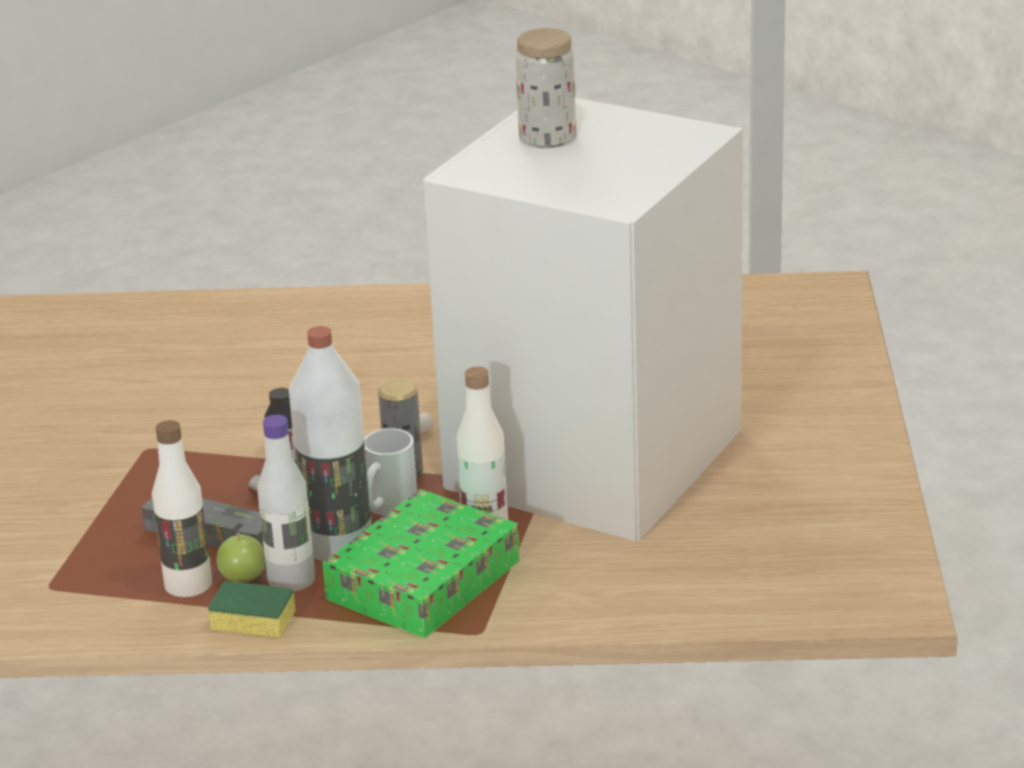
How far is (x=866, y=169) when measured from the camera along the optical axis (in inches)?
226.48

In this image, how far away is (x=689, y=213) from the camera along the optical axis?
9.749ft

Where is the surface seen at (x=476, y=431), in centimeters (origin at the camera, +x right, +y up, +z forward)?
(-4.5, -6.0, 300.4)

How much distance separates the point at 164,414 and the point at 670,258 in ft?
2.76

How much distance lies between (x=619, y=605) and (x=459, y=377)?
0.38 m

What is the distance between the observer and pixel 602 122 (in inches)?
121.93

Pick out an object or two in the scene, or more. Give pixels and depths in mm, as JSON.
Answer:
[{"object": "box", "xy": [421, 562], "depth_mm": 2932}, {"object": "bottle", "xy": [330, 445], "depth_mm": 2958}]

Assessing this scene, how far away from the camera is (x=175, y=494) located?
292.0 centimetres

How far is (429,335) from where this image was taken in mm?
3562

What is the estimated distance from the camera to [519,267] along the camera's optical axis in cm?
294.8

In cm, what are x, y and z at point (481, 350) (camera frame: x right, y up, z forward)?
(-3.9, 4.3, 304.2)

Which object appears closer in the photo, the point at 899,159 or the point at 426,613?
the point at 426,613

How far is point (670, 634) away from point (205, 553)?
59.1cm

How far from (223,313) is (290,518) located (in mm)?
782

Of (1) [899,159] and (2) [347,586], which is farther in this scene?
(1) [899,159]

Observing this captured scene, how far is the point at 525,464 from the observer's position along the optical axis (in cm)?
309.3

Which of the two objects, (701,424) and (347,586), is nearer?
(347,586)

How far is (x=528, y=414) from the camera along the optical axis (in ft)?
10.01
